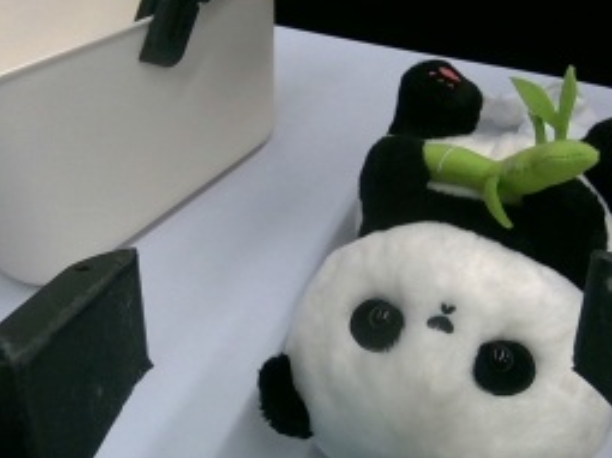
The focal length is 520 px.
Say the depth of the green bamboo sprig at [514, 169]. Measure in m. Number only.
0.217

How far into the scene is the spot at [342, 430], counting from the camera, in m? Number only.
0.204

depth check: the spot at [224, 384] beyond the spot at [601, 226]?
yes

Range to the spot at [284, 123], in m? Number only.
0.479

